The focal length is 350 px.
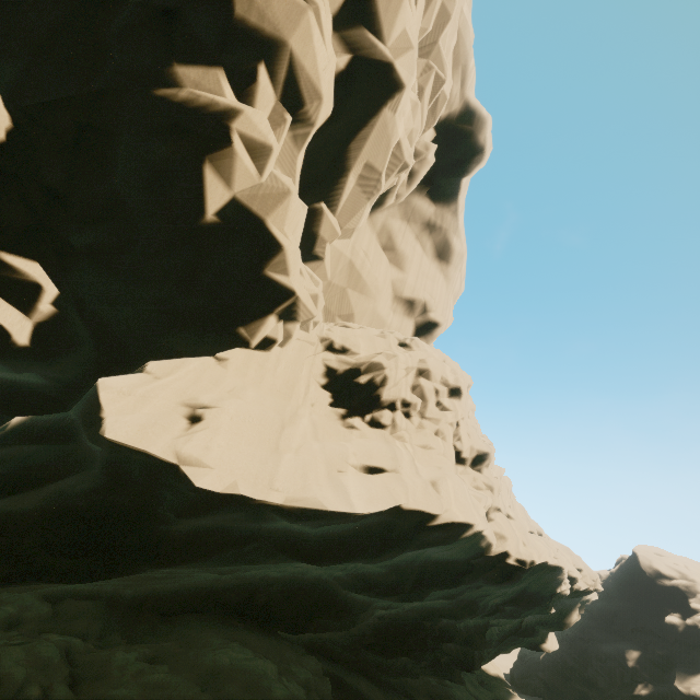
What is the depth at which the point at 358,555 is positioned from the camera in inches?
289

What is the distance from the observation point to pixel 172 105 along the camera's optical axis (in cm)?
884

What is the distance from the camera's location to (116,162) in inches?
352

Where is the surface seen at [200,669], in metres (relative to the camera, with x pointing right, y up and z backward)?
(-3.96, -8.48, -9.28)

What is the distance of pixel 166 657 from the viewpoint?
10.1m

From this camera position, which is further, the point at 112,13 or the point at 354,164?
the point at 354,164

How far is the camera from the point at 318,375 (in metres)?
12.6

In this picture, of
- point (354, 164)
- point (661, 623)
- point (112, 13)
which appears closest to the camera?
point (112, 13)

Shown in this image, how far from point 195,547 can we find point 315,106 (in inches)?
499

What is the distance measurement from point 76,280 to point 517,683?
71.3 metres

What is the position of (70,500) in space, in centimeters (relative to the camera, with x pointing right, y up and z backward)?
(-411, -221, -515)

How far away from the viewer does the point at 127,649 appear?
1000 centimetres

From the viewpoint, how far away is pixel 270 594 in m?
13.4

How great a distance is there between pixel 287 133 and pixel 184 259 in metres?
5.69

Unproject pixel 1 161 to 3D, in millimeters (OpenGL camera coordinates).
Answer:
(-7570, 4100, -7605)

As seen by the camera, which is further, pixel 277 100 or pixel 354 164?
pixel 354 164

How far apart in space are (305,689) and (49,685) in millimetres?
6529

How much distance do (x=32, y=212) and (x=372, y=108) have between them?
11.7m

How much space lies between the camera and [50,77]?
329 inches

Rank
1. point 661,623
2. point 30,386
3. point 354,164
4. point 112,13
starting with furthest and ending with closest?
1. point 661,623
2. point 354,164
3. point 30,386
4. point 112,13

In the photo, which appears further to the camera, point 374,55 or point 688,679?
point 688,679

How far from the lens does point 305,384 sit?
11.6m

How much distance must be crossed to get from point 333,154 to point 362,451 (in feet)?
38.3
